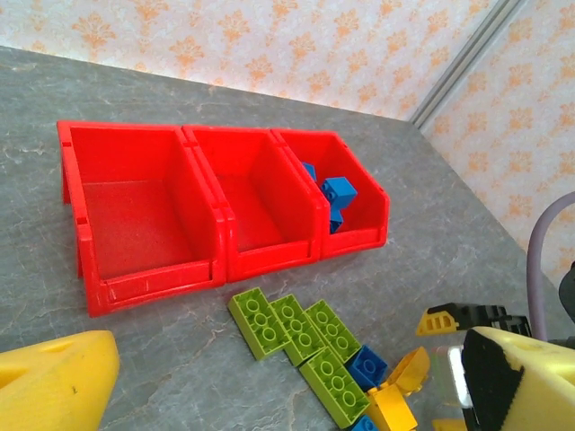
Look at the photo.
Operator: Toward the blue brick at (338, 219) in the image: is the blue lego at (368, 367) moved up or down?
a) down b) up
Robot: b) up
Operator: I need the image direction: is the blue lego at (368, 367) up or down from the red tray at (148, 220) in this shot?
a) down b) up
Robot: a) down
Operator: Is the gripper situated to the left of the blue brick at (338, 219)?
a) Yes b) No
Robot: a) Yes
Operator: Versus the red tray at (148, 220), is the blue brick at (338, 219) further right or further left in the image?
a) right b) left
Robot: a) right
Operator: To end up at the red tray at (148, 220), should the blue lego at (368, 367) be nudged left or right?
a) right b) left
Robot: b) left
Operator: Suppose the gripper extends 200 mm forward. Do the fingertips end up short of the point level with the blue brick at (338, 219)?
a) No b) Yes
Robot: b) Yes
